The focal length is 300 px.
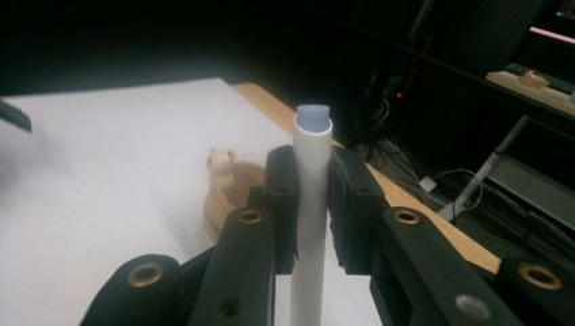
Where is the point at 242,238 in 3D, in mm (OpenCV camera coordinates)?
(-9, 16, 62)

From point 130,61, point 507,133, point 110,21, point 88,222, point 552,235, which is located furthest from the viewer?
point 552,235

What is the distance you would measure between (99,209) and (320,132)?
32.6 cm

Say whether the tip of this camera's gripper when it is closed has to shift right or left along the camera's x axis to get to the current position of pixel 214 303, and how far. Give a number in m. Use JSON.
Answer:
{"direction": "left", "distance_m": 0.020}

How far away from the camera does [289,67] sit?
154.1cm

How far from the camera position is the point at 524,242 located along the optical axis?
146.7 centimetres

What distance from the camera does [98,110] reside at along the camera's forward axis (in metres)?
0.473

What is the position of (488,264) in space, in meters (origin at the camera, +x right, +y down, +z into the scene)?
(0.269, 0.135, 0.389)

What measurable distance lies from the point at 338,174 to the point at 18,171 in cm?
41.8

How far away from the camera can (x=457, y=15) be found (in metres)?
1.536

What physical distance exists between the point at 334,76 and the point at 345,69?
79 mm

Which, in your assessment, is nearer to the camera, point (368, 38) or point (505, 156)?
point (368, 38)

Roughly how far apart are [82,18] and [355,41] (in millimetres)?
1109

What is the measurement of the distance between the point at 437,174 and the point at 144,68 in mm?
1591

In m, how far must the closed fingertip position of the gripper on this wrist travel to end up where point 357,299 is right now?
0.242

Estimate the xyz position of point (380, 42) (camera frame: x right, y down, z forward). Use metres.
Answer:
(0.348, -0.447, 1.095)

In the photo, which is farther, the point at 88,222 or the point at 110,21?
the point at 110,21

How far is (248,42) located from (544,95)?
1.209 metres

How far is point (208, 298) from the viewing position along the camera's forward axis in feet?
0.155

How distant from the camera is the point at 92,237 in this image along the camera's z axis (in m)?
0.296

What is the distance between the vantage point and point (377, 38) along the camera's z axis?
1.105 metres

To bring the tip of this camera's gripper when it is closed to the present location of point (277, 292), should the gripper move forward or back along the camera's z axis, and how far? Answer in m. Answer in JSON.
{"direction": "forward", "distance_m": 0.177}

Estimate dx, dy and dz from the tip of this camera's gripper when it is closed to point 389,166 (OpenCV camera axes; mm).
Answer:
(617, 16, 1681)

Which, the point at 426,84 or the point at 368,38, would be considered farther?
the point at 426,84

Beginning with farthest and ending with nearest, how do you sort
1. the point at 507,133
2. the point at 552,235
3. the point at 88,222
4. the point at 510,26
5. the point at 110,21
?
the point at 552,235 → the point at 507,133 → the point at 510,26 → the point at 110,21 → the point at 88,222

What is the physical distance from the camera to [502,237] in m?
1.468

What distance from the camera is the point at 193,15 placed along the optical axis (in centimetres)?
122.9
